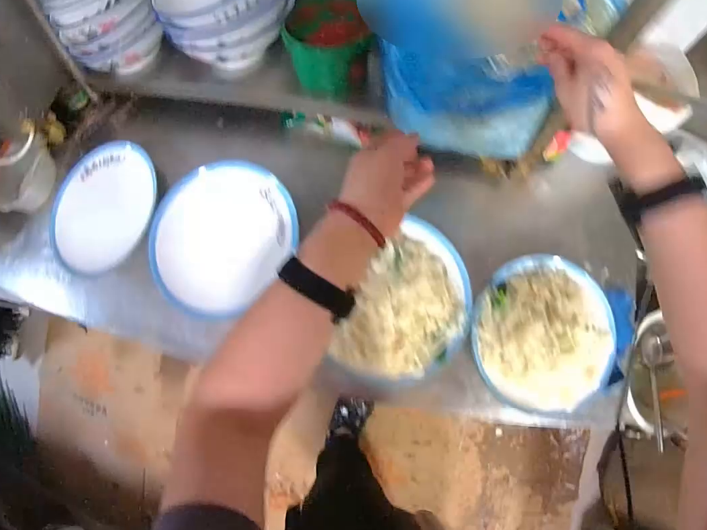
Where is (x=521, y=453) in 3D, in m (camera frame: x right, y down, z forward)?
(0.562, 0.666, 1.252)

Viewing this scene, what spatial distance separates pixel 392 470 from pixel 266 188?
1.049 metres

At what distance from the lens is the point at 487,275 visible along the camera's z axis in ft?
2.095

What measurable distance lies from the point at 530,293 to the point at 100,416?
1.522m

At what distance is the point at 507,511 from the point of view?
1224 mm

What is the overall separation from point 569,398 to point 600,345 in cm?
9.5

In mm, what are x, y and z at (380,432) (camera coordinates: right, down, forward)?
(75, 555, 1294)

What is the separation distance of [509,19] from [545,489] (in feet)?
4.841

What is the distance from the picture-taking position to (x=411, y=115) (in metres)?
0.503

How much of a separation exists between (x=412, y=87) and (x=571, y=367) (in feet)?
1.487

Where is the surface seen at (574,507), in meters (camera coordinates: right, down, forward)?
(0.787, 0.932, 1.194)

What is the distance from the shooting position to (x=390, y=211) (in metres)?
0.380

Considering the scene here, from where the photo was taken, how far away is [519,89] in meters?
0.418

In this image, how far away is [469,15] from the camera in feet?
1.416

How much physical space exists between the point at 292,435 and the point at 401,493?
0.421m

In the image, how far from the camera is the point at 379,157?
36.9cm

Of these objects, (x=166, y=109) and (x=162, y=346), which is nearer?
(x=162, y=346)

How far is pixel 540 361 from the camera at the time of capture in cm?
53.9

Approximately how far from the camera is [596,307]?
0.561 meters
